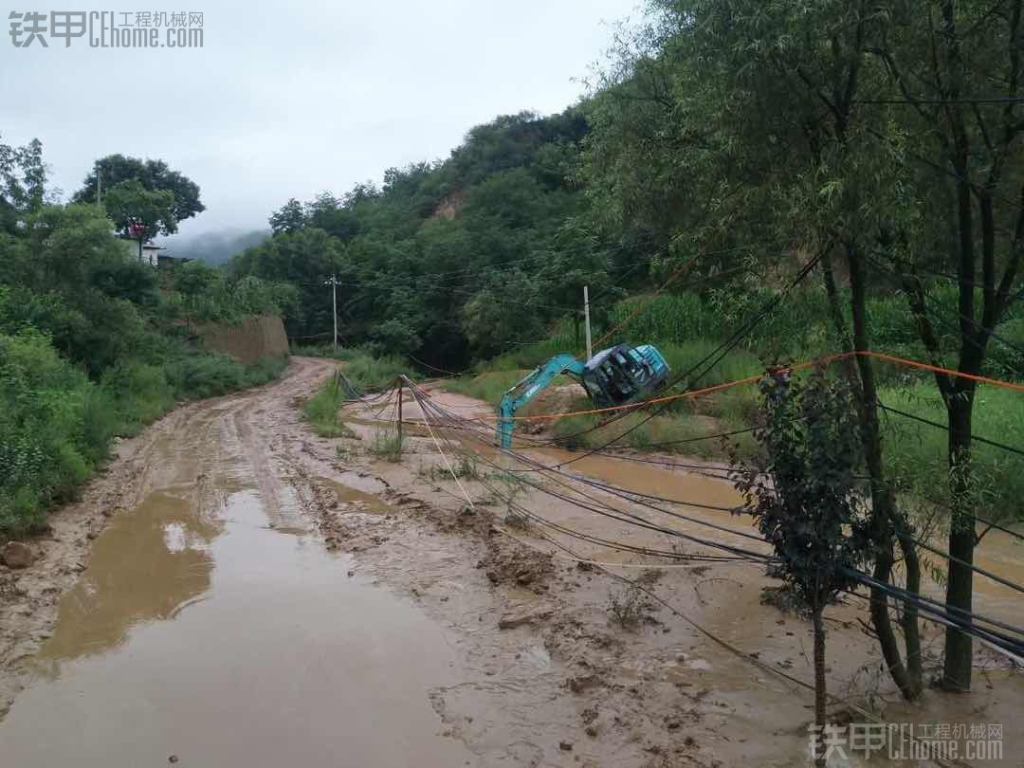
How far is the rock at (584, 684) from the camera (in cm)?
524.6
